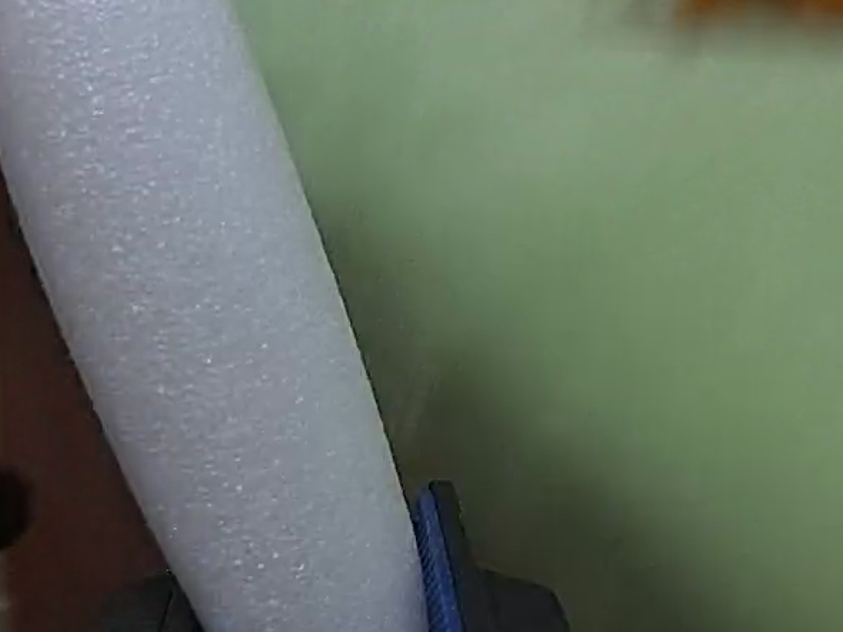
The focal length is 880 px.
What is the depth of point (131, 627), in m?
0.09
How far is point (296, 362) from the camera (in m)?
0.09
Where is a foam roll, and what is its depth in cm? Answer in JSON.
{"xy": [131, 123], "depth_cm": 8.3}
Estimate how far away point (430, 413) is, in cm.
18.0
